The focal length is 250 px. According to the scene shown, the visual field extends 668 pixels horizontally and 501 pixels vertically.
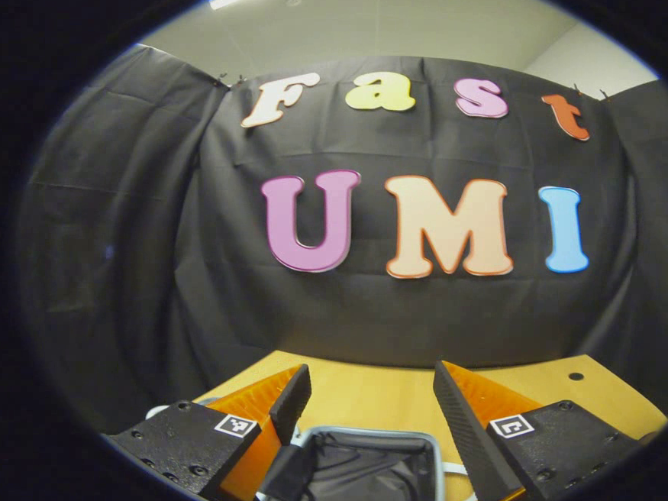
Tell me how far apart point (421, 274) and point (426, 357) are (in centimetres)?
29.2

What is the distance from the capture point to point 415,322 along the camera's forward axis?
2.037ft

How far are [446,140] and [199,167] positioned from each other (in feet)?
2.995

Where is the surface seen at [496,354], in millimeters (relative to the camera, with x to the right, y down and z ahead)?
(475, 356, 549)

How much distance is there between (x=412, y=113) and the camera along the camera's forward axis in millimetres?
629

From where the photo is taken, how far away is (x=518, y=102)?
508 mm

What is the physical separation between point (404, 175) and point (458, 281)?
35.9 cm

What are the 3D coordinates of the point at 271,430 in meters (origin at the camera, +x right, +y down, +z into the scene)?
(-0.030, 0.082, 0.072)

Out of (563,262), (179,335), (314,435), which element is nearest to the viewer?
(314,435)

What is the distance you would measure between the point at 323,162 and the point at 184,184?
0.580 meters

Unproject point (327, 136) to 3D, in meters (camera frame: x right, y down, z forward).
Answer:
(-0.033, -0.407, 0.696)

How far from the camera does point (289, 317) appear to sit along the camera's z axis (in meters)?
0.751

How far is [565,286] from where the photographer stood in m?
0.461

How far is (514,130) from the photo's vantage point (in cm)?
52.7

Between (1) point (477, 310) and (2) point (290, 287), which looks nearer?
(1) point (477, 310)

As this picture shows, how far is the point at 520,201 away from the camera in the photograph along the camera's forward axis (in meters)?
0.534

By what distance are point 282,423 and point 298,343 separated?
72.8cm

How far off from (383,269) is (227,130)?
0.848 m

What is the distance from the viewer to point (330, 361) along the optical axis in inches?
27.77

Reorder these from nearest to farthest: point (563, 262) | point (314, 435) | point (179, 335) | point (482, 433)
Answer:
point (482, 433), point (314, 435), point (563, 262), point (179, 335)

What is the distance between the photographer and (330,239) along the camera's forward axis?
66.7 cm

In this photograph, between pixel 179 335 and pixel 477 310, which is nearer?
pixel 477 310

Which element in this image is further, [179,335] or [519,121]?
[179,335]
